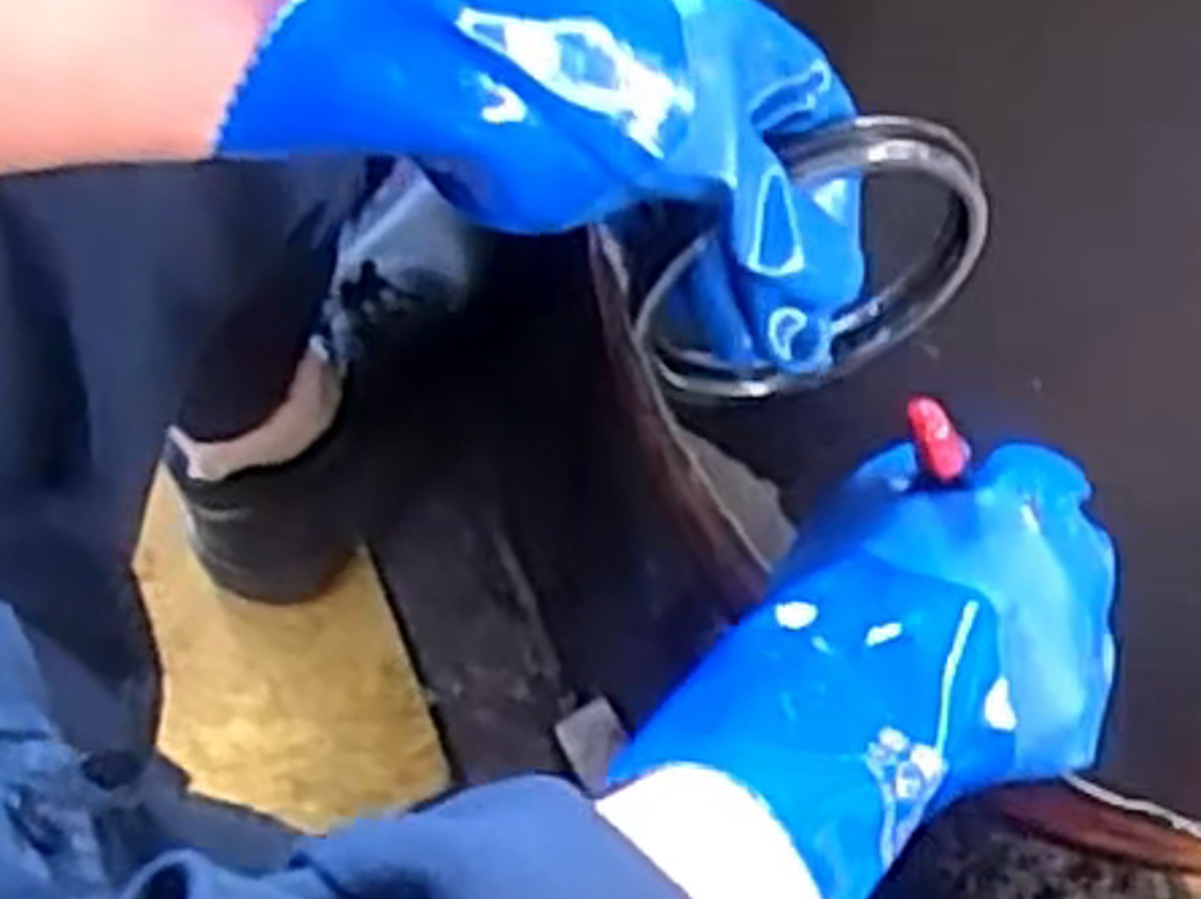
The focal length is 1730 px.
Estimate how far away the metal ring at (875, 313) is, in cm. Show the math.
Opposite edges: (681, 396), (960, 137)
Real size ≈ 13.4 cm
Apparent size = √((960 − 681)² + (396 − 137)²) = 381 px
Distance from the camera = focal length × real size ÷ apparent size = 1730 × 13.4 ÷ 381 = 60.8 cm
